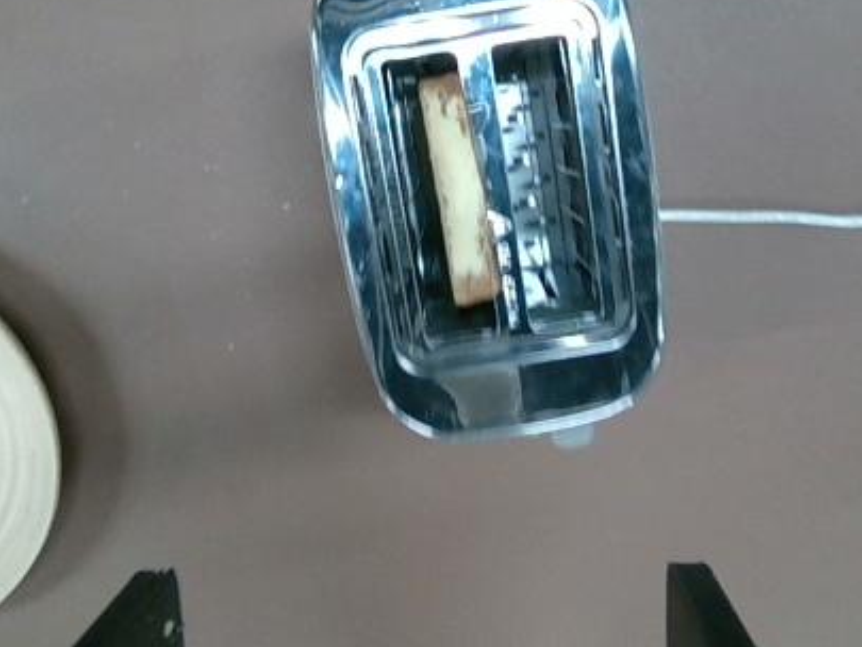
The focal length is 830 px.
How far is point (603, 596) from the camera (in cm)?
62.9
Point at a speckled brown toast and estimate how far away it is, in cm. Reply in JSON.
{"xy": [456, 198], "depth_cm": 37.1}
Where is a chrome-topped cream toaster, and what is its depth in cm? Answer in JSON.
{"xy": [496, 388], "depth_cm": 41.0}
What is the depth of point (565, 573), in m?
0.62
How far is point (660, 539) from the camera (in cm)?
62.1
